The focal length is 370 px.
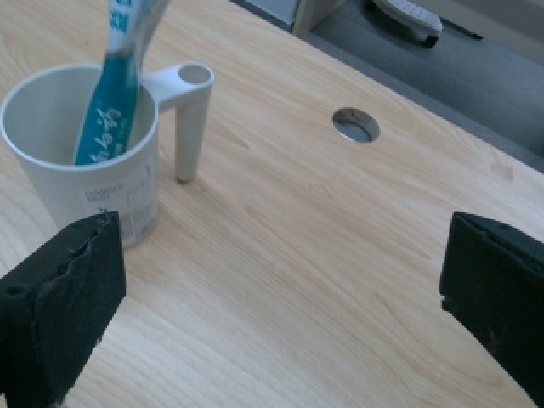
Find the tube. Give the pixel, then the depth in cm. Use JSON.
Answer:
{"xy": [114, 80], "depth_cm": 17.1}

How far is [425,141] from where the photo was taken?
38.5 centimetres

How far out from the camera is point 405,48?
1.711 metres

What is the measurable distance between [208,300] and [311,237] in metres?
0.094

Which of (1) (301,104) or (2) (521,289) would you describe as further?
(1) (301,104)

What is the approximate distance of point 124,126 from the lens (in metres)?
0.194

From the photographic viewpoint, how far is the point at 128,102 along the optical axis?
0.186m

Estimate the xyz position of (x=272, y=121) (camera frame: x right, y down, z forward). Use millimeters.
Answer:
(0, -78, 352)

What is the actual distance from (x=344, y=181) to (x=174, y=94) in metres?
0.178

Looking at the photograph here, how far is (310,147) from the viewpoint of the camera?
0.344 meters

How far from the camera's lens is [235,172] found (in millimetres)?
307

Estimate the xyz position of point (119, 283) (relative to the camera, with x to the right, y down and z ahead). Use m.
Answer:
(-0.037, 0.019, 0.087)

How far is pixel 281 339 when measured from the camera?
240 millimetres

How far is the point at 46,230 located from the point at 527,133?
1.780 m

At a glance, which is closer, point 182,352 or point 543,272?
point 543,272

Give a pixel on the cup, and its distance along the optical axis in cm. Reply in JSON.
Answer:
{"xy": [94, 194], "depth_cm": 18.2}

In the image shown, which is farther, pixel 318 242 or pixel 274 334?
pixel 318 242

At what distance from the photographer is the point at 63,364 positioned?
64 millimetres

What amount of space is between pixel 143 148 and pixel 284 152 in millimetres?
170
